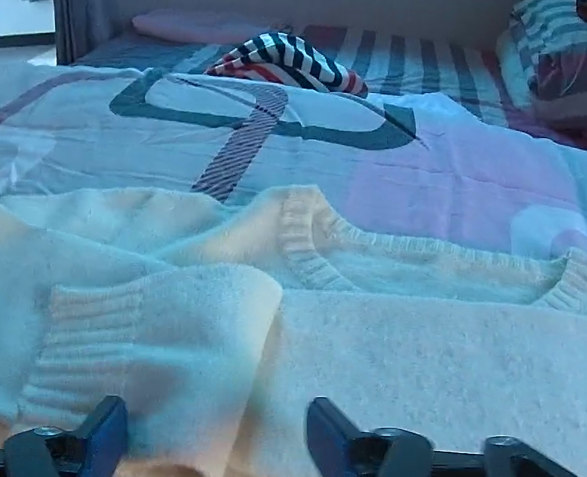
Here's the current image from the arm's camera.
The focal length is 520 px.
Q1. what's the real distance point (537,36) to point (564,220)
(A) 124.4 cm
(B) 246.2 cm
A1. A

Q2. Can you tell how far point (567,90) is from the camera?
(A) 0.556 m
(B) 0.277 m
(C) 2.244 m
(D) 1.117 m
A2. D

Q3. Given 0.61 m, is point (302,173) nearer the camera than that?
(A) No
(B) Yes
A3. B

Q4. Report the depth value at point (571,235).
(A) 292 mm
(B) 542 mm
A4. A

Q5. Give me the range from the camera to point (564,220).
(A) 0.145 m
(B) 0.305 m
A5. B

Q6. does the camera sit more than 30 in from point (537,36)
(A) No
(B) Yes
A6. B

